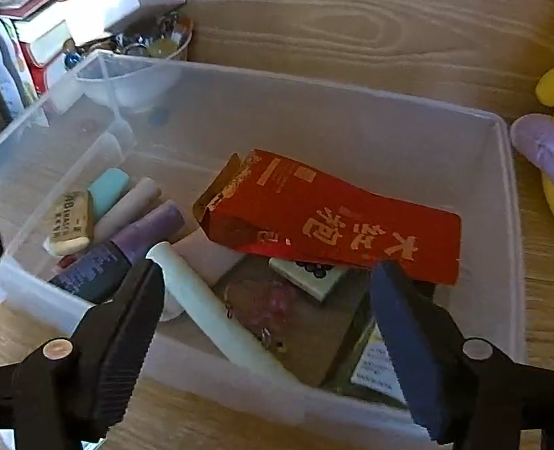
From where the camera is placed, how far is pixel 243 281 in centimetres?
20.7

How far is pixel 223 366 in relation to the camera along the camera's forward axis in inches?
4.62

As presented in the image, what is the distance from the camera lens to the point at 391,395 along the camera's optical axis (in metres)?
0.139

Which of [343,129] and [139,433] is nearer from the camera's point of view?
[139,433]

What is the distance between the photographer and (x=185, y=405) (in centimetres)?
17.8

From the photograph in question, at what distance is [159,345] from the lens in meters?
0.121

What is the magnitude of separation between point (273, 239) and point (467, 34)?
0.216m

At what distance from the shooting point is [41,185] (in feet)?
0.730

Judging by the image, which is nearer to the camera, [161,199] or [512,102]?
[161,199]

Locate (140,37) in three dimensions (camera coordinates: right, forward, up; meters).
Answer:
(-0.106, 0.283, 0.143)

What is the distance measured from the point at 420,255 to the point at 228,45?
0.246 meters

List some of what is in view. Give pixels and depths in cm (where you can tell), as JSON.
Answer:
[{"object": "red packet", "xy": [333, 217], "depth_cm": 20.6}, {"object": "clear plastic bin", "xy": [506, 191]}, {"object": "eraser", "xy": [71, 221], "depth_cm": 20.9}, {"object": "purple bottle", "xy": [133, 247], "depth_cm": 20.6}]

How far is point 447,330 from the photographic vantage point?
85 millimetres

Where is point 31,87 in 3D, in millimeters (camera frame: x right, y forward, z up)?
(-206, 286, 108)

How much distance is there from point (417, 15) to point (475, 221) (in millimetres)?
167

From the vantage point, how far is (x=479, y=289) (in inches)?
6.40

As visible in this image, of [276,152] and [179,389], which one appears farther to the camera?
[276,152]
